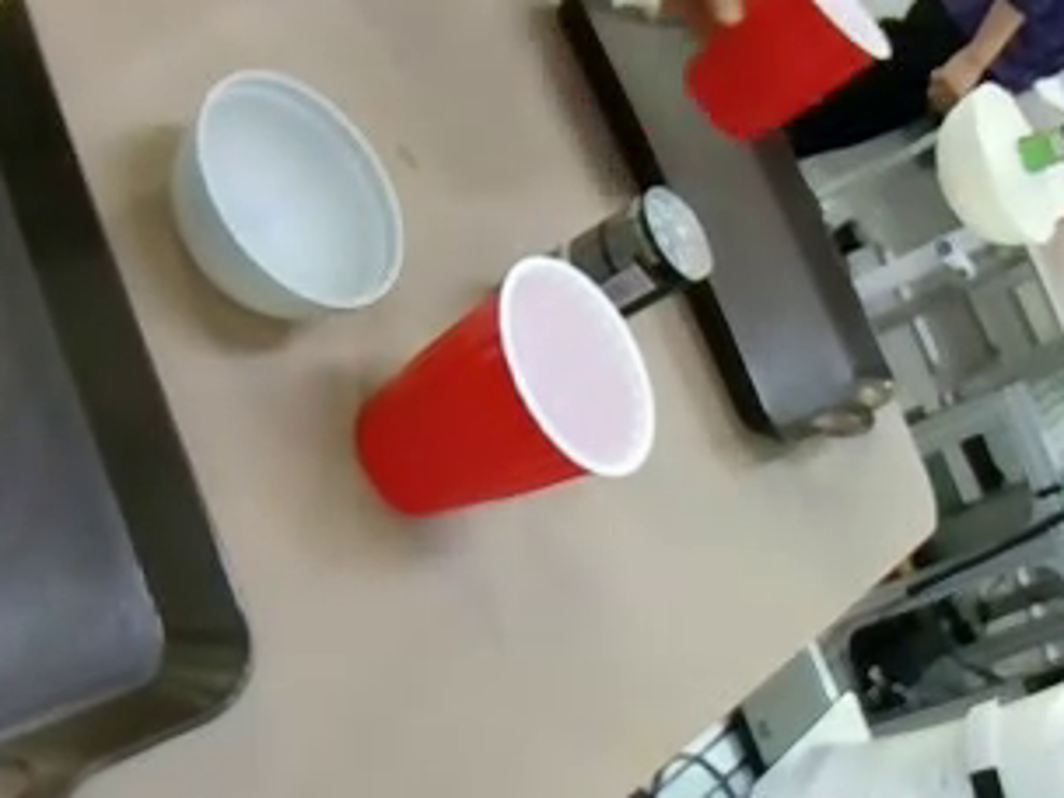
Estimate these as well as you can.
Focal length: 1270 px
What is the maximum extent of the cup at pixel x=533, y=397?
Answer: 5 inches.
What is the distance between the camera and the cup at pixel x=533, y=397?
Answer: 20 inches.
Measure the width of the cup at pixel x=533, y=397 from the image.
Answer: 3 inches.
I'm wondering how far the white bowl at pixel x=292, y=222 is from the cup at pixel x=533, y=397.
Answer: 6 inches.
